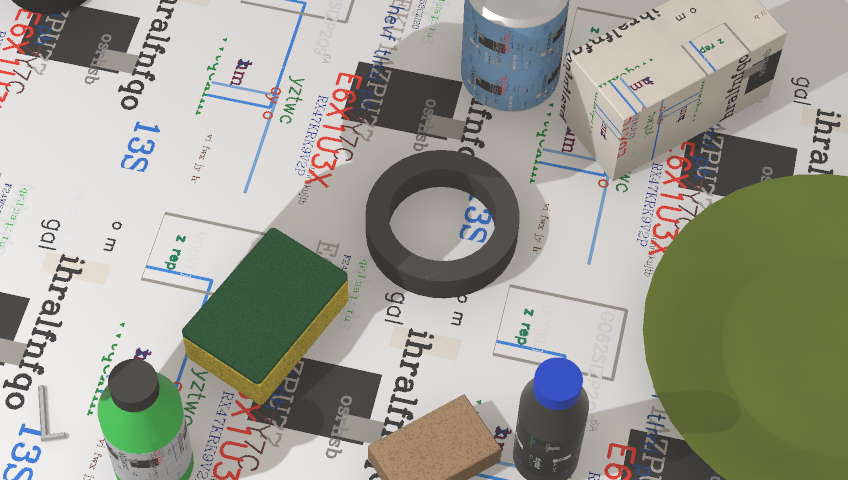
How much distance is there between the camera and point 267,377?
125.5 centimetres

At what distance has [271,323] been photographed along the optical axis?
126.7cm

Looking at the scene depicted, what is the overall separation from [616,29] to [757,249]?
18.5 centimetres

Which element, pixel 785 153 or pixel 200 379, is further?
pixel 785 153

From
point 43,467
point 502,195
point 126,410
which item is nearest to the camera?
point 126,410

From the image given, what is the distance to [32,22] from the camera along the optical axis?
4.723 feet

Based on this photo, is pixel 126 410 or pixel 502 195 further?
pixel 502 195

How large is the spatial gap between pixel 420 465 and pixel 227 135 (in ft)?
1.009

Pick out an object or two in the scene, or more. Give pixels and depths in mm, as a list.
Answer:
- bottle (551, 422): 1176 mm

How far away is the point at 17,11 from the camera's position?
4.740 ft

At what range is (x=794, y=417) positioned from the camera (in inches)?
50.16

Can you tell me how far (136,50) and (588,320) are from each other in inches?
15.83

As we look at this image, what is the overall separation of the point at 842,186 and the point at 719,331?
0.474ft

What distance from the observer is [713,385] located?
4.203ft

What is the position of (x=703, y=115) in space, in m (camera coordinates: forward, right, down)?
(1.374, 0.203, -0.090)

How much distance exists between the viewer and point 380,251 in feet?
4.306

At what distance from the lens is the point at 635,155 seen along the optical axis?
1.361m

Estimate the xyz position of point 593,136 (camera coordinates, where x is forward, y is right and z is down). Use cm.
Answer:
(136.5, 12.2, -7.5)
